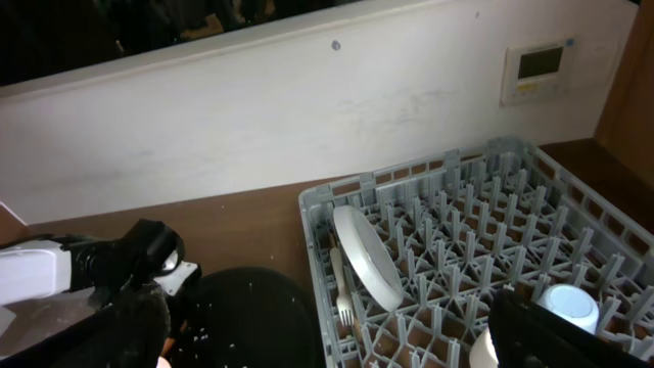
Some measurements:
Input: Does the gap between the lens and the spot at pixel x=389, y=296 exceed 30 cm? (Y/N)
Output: Y
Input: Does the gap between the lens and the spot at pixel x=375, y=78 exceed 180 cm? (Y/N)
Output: N
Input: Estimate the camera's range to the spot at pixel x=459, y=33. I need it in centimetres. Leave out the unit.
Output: 65.8
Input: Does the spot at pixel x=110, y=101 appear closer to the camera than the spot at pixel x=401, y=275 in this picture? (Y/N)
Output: N
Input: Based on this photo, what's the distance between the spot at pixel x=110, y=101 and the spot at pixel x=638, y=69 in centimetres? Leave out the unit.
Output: 112.8
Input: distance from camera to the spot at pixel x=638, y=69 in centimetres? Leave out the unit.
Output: 66.1
